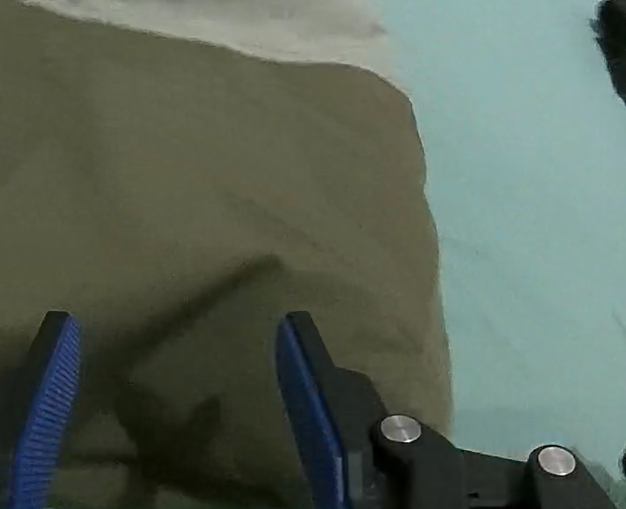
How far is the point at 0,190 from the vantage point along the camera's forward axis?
6.23 inches

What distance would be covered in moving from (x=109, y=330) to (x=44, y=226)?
40mm

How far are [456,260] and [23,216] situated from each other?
0.26 meters

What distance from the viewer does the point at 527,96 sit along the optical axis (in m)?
0.53

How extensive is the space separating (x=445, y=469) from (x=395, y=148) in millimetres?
203

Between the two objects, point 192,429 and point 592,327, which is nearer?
point 192,429

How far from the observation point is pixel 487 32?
23.27 inches

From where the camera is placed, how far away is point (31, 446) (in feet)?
0.23

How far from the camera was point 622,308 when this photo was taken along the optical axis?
1.312 ft

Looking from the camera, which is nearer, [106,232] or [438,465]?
[438,465]

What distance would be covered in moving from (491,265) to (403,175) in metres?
0.14

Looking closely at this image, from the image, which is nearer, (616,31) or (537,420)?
(537,420)

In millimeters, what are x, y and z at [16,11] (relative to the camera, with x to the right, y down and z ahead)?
(-124, -104, 191)

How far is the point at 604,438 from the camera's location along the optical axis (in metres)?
0.31

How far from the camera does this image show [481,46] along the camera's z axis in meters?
0.56

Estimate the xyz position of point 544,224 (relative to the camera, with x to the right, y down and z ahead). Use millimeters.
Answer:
(187, -18, 408)

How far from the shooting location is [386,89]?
279mm

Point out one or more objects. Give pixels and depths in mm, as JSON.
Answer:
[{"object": "bed", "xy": [537, 153], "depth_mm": 469}]
